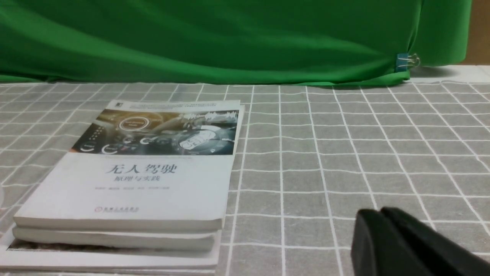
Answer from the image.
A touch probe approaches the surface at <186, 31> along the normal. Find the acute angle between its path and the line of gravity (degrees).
88
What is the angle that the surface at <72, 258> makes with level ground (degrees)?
1
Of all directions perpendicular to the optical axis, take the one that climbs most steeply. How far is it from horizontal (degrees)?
59
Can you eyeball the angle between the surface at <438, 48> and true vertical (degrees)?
1
